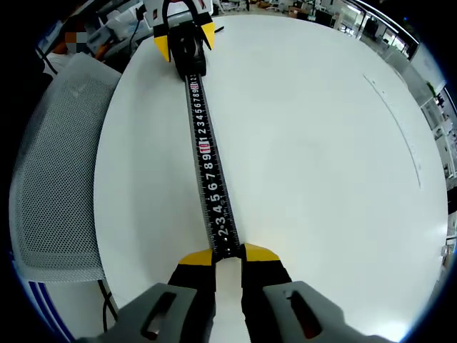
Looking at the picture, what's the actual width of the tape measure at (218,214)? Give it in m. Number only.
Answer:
0.023
